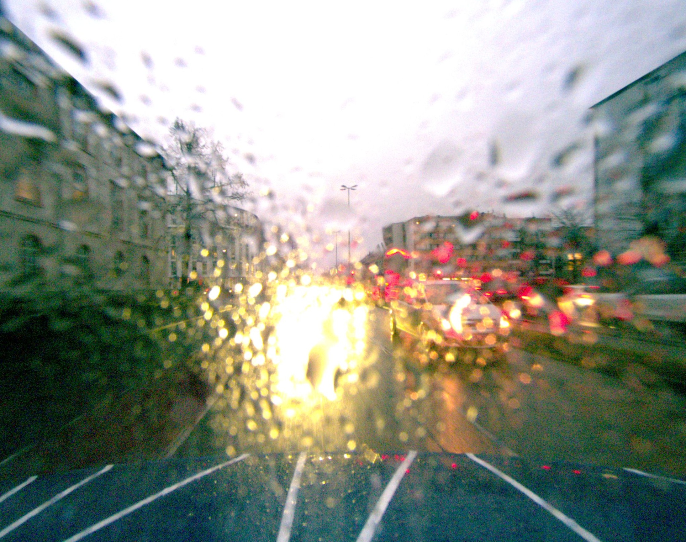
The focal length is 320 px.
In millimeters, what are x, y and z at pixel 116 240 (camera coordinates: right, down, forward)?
(-15437, -2059, 20295)

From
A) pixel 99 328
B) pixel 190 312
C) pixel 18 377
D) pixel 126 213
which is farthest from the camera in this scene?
pixel 126 213

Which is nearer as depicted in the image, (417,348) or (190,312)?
(417,348)

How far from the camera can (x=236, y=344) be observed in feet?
30.1

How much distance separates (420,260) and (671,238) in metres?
22.4

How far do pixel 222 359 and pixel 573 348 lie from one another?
7991mm

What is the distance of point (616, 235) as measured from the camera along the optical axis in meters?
33.0

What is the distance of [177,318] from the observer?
51.2 ft

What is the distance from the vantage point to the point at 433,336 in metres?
7.29

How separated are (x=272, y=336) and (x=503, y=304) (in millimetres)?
6667

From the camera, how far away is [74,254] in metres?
16.3

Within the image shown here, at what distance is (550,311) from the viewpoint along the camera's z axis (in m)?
15.7

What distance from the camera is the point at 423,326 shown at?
7.47 m

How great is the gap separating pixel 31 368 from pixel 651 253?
33902mm

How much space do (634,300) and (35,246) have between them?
24374 mm

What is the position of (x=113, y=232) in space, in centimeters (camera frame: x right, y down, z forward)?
(-1556, -260, 2017)

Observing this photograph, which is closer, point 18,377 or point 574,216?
point 18,377

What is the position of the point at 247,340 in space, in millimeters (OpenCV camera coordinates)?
(-3014, 2157, 9607)

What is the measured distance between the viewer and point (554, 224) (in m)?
40.4

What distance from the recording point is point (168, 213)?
23.4m

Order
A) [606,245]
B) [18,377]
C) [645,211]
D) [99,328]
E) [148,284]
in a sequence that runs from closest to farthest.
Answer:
[18,377], [99,328], [148,284], [645,211], [606,245]

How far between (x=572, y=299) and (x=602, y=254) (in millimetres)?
21329

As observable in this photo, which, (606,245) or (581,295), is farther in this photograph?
(606,245)
